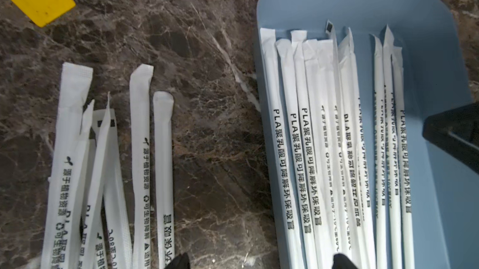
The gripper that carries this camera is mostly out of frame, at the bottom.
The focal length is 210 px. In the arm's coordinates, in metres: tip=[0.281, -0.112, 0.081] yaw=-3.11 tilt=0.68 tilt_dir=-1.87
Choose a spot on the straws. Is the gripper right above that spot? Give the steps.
Straws: pixel (305, 156)
Where the gripper would land: (233, 229)
Error right in the picture ≈ 0.058 m
Error up in the picture ≈ 0.052 m
Picture right, in the arm's axes = (cos(yaw), sin(yaw)) = (cos(-3.11), sin(-3.11)) = (-1.000, -0.032)
Picture up, in the arm's axes = (-sin(yaw), cos(yaw)) = (0.032, -1.000)
Move = error right * picture right + error up * picture up = 0.058 * (-1.000, -0.032) + 0.052 * (0.032, -1.000) = (-0.056, -0.054) m
New position = tip + move = (0.281, -0.112) + (-0.056, -0.054) = (0.225, -0.166) m
Length of the move = sqrt((-0.056)^2 + (-0.054)^2) = 0.078 m
Lined up (within 0.02 m)? 0.078 >= 0.02, so no
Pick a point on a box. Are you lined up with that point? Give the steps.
Box: pixel (450, 189)
Where the gripper would land: (233, 229)
Error right in the picture ≈ 0.197 m
Error up in the picture ≈ 0.026 m
Picture right, in the arm's axes = (cos(yaw), sin(yaw)) = (cos(-3.11), sin(-3.11)) = (-1.000, -0.032)
Picture up, in the arm's axes = (-sin(yaw), cos(yaw)) = (0.032, -1.000)
Move = error right * picture right + error up * picture up = 0.197 * (-1.000, -0.032) + 0.026 * (0.032, -1.000) = (-0.196, -0.032) m
New position = tip + move = (0.281, -0.112) + (-0.196, -0.032) = (0.085, -0.144) m
Length of the move = sqrt((-0.196)^2 + (-0.032)^2) = 0.199 m
Lined up (within 0.02 m)? 0.199 >= 0.02, so no
